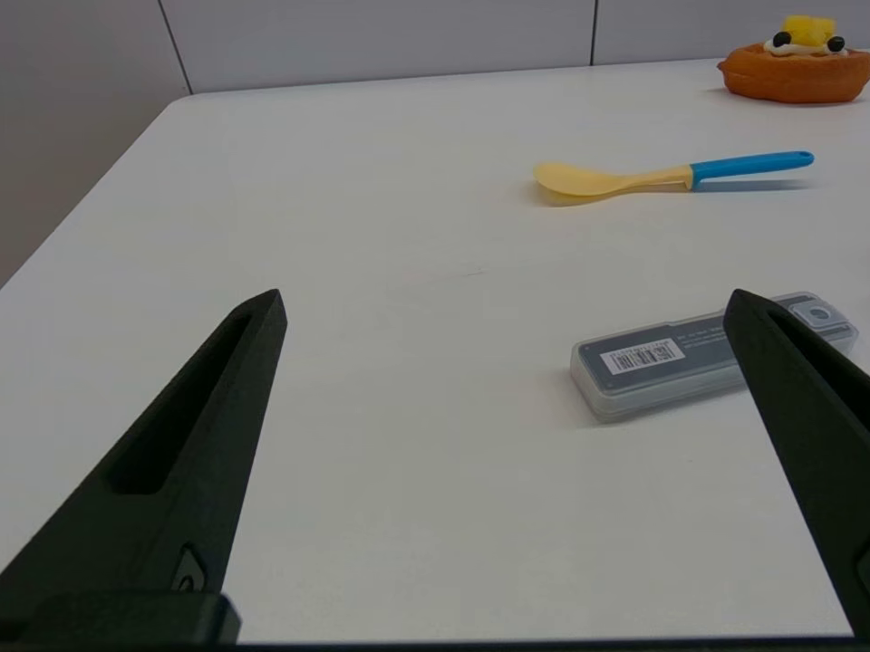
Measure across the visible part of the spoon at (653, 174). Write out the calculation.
Physical span ≈ 15.9 cm
Edge pixels: (537, 180), (784, 169)
Apparent span = √((784 − 537)² + (180 − 169)²) = 247 px
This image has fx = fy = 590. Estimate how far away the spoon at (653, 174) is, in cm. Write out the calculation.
Depth = focal length × physical span / apparent span = 590 × 15.9 / 247 = 38.0 cm
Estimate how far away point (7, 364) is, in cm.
29.1
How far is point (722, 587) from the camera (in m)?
0.189
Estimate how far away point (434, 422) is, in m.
0.248
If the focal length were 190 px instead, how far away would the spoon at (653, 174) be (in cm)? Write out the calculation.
Depth = focal length × physical span / apparent span = 190 × 15.9 / 247 = 12.2 cm
